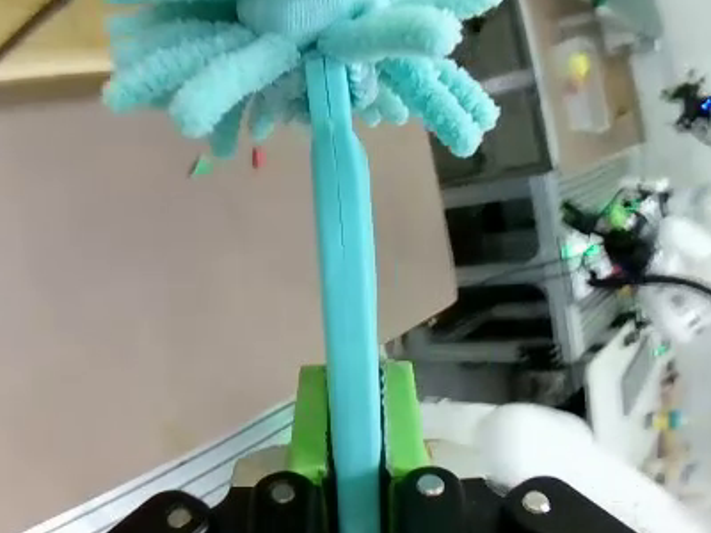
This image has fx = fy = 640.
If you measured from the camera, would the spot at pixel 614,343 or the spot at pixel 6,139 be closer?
The spot at pixel 6,139.
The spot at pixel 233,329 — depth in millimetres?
About 742 mm.
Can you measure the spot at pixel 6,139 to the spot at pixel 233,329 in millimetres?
About 337 mm.
